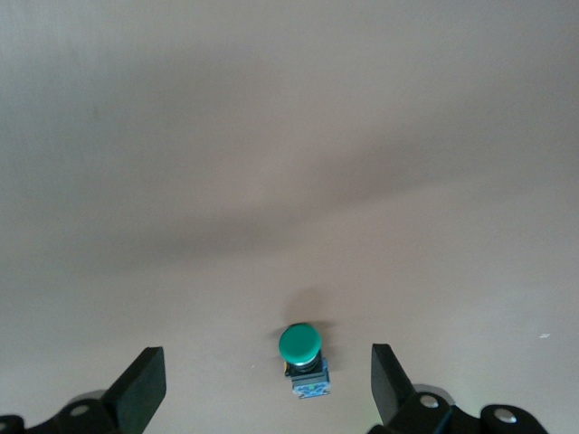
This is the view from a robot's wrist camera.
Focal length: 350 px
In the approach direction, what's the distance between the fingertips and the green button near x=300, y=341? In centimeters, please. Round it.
~14 centimeters
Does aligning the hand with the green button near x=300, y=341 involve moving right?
Yes
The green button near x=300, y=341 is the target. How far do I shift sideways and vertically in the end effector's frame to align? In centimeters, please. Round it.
Right: 2 centimeters; down: 6 centimeters
